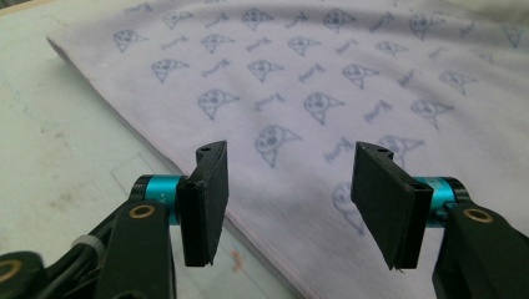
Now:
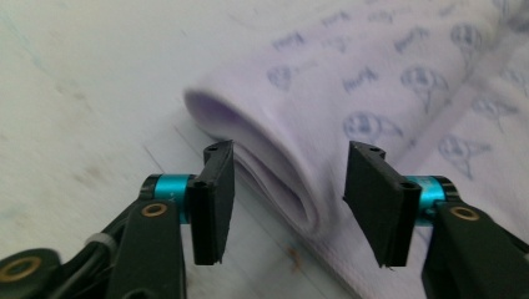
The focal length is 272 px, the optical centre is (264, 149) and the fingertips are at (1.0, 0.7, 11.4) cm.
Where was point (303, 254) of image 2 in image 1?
[246, 255]
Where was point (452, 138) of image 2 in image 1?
[390, 140]
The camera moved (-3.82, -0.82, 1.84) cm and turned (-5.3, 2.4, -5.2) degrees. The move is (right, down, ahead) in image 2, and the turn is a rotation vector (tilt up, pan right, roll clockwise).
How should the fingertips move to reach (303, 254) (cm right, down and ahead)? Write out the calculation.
Match in image 1: (246, 255)
Lens distortion: small
Without the rotation = (246, 255) rotated by (5.3, -2.4, 5.2) degrees = (227, 225)
Shift in x = 227 - 303 = -76 px
Pixels from centre = 227 - 264 = -37 px
Depth = (focal length * move right - pixels from centre * move ahead) / shift = (272 * (-3.82) - (-37) * 1.84) / (-76) = (-1039.04 - (-68.08)) / (-76) = -970.96 / (-76) = 12.8 cm
Right of the camera = (x - centre x) * depth / focal length = (303 - 264) * 12.8 / 272 = 1.8 cm
Down from the camera = (y - centre y) * depth / focal length = (254 - 149) * 12.8 / 272 = 4.9 cm
Offset = (right, down, depth) - fingertips = (1.8, 4.9, 12.8) - (1.0, 0.7, 11.4) = (0.8, 4.2, 1.4) cm
Is that point where the fingertips would close? no
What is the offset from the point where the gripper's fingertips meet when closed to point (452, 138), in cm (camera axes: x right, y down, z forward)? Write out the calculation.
Match in image 1: (390, 140)
Lens distortion: small
Without the rotation = (390, 140) rotated by (5.3, -2.4, 5.2) degrees = (378, 126)
Shift in x = 378 - 452 = -74 px
Pixels from centre = 378 - 264 = 114 px
Depth = (focal length * move right - pixels from centre * move ahead) / shift = (272 * (-3.82) - 114 * 1.84) / (-74) = (-1039.04 - 209.76) / (-74) = -1248.8 / (-74) = 16.9 cm
Right of the camera = (x - centre x) * depth / focal length = (452 - 264) * 16.9 / 272 = 11.7 cm
Down from the camera = (y - centre y) * depth / focal length = (138 - 149) * 16.9 / 272 = -0.7 cm
Offset = (right, down, depth) - fingertips = (11.7, -0.7, 16.9) - (1.0, 0.7, 11.4) = (10.7, -1.4, 5.5) cm
Is that point where the fingertips would close? no
